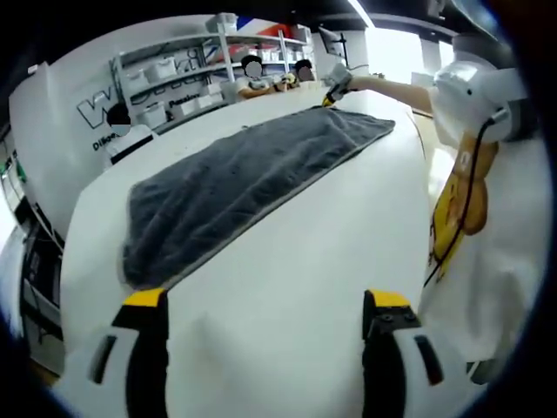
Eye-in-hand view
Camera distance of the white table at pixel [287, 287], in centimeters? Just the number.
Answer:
14.6
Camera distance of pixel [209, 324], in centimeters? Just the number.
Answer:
12.6
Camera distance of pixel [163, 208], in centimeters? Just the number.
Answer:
23.5
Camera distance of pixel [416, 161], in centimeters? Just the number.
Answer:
27.1
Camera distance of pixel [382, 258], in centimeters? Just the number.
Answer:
14.8
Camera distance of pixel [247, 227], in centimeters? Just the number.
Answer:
21.0
